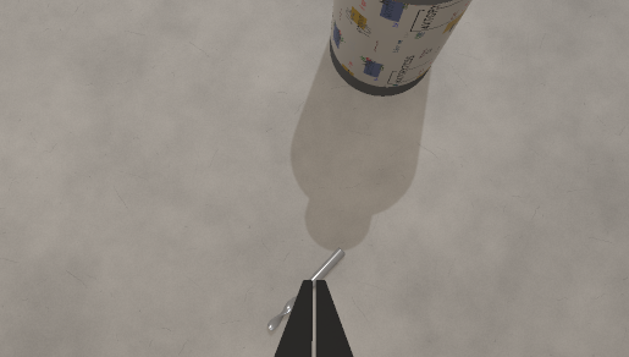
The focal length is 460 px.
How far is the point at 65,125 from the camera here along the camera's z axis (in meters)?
0.273

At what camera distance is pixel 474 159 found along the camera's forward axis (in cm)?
27.2

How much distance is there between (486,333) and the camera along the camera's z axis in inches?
10.00

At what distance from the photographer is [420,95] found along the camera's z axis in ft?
0.915

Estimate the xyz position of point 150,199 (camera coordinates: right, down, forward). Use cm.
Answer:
(-9.5, 1.3, 26.5)

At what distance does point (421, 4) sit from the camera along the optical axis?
0.180 metres

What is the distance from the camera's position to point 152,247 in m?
0.260

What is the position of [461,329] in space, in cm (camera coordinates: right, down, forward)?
(8.2, 8.4, 25.4)

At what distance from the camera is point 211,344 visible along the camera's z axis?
0.251 m

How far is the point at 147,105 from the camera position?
0.904 feet

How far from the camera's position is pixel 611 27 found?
289mm
